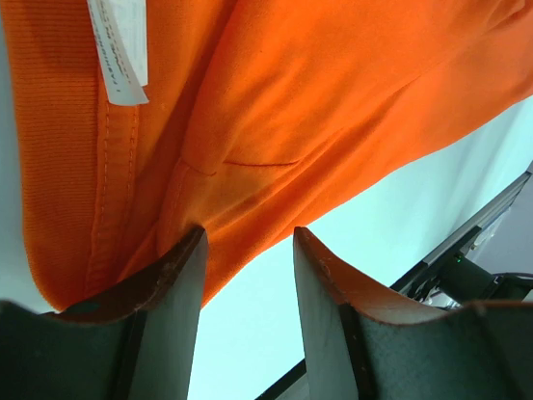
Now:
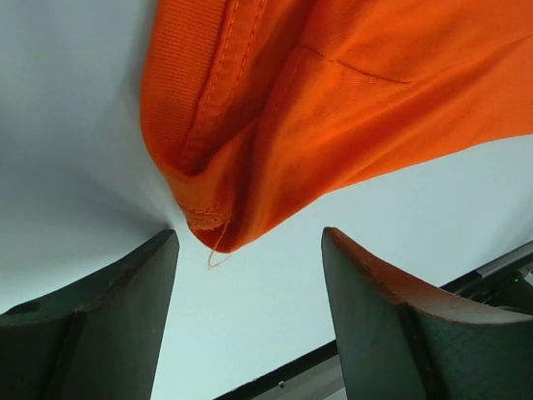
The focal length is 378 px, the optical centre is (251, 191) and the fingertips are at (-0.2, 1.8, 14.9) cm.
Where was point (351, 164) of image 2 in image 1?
[267, 232]
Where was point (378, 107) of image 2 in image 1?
[278, 183]
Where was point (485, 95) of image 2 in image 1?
[384, 136]
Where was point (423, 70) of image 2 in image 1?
[313, 144]
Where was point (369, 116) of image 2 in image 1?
[272, 193]
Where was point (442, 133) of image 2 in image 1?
[352, 177]
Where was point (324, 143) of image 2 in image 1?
[232, 225]
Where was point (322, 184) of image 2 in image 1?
[243, 256]
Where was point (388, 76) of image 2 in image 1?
[278, 161]
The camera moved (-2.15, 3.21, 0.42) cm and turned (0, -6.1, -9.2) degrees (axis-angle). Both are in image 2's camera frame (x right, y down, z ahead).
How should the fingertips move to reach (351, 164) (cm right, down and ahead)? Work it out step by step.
Match in image 1: (267, 232)
Lens distortion: small
Corrected for the turn = (267, 232) rotated by (0, 6.1, 9.2) degrees = (301, 238)
Parallax in y = 238 - 164 = 74 px
Pixels from centre = 238 - 191 = 47 px
Depth = (focal length · move down - pixels from centre · move ahead) / parallax = (378 · 3.21 - 47 · 0.42) / 74 = (1213.38 - 19.74) / 74 = 1193.64 / 74 = 16.1 cm
Right of the camera = (x - centre x) · depth / focal length = (351 - 251) · 16.1 / 378 = 4.3 cm
Down from the camera = (y - centre y) · depth / focal length = (164 - 191) · 16.1 / 378 = -1.2 cm
From the fingertips = (right, down, depth) - fingertips = (4.3, -1.2, 16.1) - (-0.2, 1.8, 14.9) = (4.5, -3.0, 1.2) cm
Between the fingers? no
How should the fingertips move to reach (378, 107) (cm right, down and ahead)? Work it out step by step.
Match in image 1: (278, 183)
Lens distortion: small
Corrected for the turn = (278, 183) rotated by (0, 6.1, 9.2) degrees = (320, 191)
Parallax in y = 191 - 107 = 84 px
Pixels from centre = 191 - 191 = 0 px
Depth = (focal length · move down - pixels from centre · move ahead) / parallax = (378 · 3.21 - 0 · 0.42) / 84 = (1213.38 - 0) / 84 = 1213.38 / 84 = 14.4 cm
Right of the camera = (x - centre x) · depth / focal length = (378 - 251) · 14.4 / 378 = 4.8 cm
Down from the camera = (y - centre y) · depth / focal length = (107 - 191) · 14.4 / 378 = -3.2 cm
From the fingertips = (right, down, depth) - fingertips = (4.8, -3.2, 14.4) - (-0.2, 1.8, 14.9) = (5.0, -5.0, -0.5) cm
Between the fingers? no
